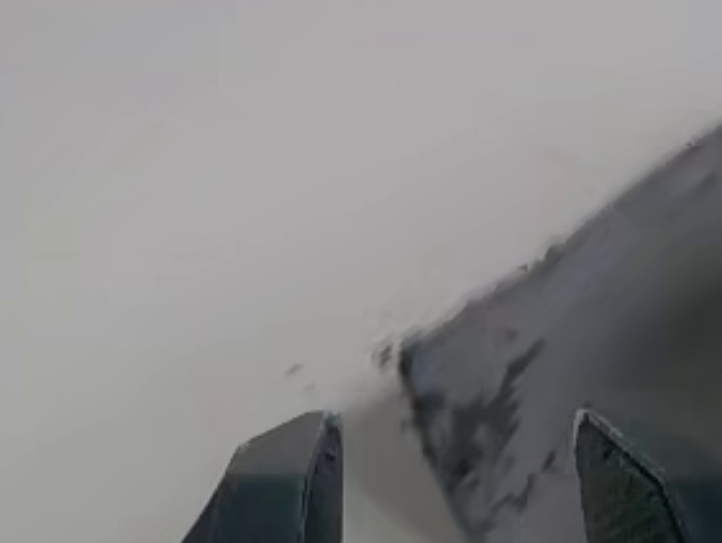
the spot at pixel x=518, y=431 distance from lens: 6.8 inches.
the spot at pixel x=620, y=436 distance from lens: 3.5 inches.
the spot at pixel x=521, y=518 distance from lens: 6.8 inches.
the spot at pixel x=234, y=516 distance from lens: 3.1 inches.
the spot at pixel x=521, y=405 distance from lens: 6.8 inches.
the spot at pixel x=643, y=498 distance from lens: 3.2 inches.
